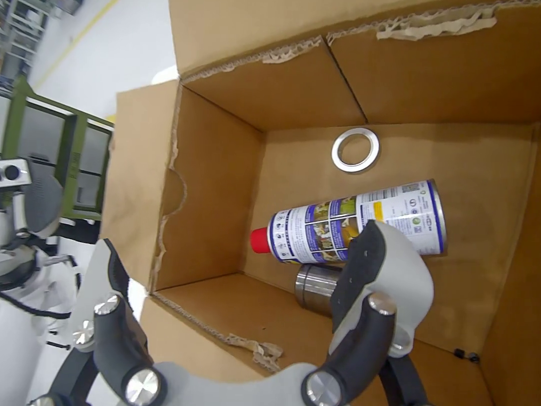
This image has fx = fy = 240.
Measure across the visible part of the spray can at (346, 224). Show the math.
Real span ≈ 19.8 cm
Edge pixels: (253, 232), (443, 216)
Span in pixels = sqrt((443 - 253)^2 + (232 - 216)^2) = 191 px
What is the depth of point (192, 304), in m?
0.24
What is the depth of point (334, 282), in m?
0.25
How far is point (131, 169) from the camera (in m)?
0.28
